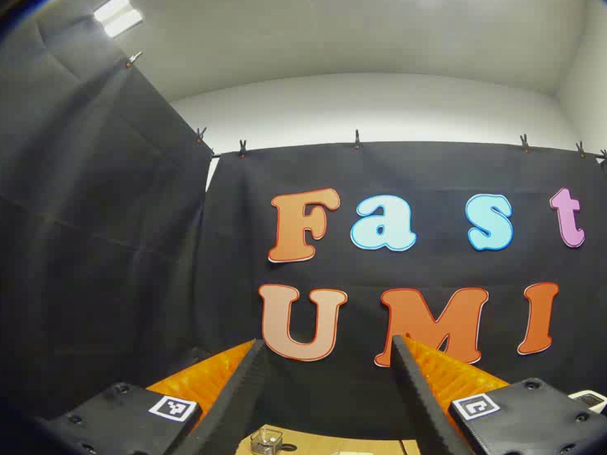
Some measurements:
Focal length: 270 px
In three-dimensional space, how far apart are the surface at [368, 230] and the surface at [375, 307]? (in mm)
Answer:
The distance separating the surface at [368, 230] and the surface at [375, 307] is roughly 284 mm.
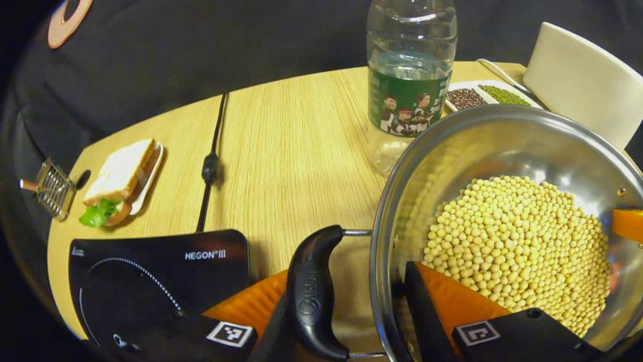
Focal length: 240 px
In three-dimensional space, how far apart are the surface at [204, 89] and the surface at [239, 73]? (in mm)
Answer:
The distance separating the surface at [204, 89] and the surface at [239, 73] is roughly 72 mm.
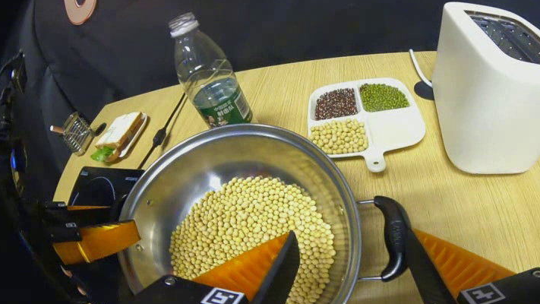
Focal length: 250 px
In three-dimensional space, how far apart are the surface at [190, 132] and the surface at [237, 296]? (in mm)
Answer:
The distance separating the surface at [190, 132] and the surface at [237, 296] is roughly 377 mm.
